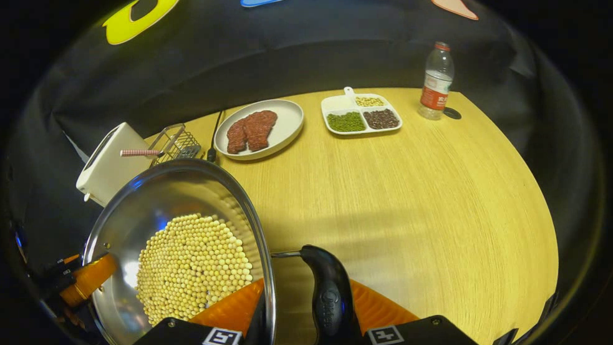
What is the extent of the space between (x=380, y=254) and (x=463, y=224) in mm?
142

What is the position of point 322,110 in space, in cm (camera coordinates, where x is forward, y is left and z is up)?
(44.5, -3.7, 16.6)

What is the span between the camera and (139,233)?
182 mm

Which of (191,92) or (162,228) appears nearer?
(162,228)

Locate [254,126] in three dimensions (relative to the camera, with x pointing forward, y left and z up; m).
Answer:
(0.433, 0.116, 0.121)

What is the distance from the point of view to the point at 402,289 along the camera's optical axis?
0.181m

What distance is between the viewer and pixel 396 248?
22.1 cm

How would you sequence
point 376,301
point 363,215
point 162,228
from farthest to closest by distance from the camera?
point 363,215, point 162,228, point 376,301

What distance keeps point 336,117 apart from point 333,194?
0.208 meters

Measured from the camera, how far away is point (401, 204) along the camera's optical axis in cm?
26.3

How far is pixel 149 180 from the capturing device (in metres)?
0.181

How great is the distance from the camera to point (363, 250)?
0.229m

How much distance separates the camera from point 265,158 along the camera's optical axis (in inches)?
15.12

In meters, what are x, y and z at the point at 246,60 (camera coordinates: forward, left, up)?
(0.421, 0.148, 0.334)

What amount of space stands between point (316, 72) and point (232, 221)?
0.471 m

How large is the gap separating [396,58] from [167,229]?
0.628 meters

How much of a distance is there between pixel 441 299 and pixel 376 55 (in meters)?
0.579

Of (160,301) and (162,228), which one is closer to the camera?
(160,301)

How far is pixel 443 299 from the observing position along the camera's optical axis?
0.155m

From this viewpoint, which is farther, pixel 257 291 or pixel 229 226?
pixel 229 226

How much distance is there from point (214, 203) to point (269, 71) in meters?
0.438

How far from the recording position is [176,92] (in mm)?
464

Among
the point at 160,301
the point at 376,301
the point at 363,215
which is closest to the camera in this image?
the point at 376,301
